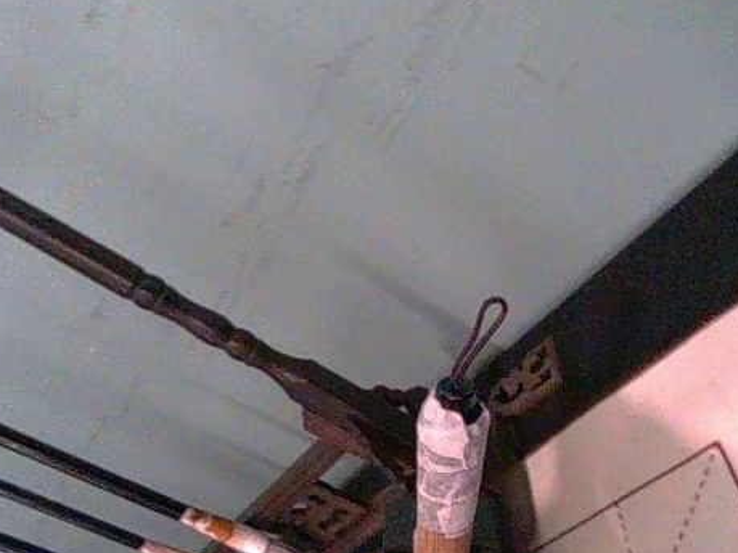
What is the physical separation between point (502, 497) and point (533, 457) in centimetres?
3.9

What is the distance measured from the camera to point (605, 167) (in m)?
0.34

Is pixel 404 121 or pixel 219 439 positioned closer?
pixel 404 121

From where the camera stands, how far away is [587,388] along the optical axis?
319 millimetres

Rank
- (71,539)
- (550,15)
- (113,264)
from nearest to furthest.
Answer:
(113,264) < (550,15) < (71,539)

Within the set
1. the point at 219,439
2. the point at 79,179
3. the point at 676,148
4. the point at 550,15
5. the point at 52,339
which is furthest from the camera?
the point at 219,439

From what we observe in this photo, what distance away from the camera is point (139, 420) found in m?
0.47

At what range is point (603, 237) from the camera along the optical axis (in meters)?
0.36

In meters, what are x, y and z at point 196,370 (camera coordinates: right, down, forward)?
(-0.117, 0.065, 0.439)

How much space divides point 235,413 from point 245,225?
0.16 meters

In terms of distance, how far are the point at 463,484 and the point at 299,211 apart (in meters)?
0.25

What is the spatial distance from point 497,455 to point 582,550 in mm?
66

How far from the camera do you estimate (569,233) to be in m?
0.36

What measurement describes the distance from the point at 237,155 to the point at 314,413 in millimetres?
151

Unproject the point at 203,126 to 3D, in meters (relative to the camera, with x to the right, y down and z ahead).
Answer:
(-0.085, -0.077, 0.337)

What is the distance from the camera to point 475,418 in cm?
12.6

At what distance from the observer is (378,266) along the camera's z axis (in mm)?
381

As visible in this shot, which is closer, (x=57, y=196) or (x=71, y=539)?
(x=57, y=196)

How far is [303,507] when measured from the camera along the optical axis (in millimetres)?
317

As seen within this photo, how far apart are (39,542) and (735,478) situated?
58.3cm

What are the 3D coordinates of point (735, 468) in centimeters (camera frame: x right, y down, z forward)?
(13.6, 7.1, 22.1)

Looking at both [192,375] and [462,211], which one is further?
[192,375]

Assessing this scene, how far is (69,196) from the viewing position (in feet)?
1.20
